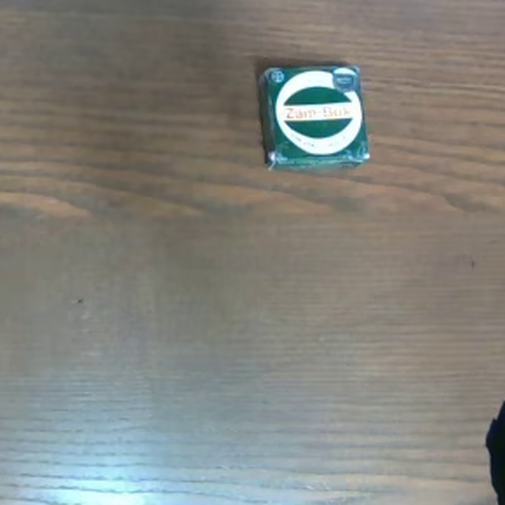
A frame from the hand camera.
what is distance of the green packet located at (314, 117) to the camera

36.8 cm

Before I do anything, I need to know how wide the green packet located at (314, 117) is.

6.5 cm

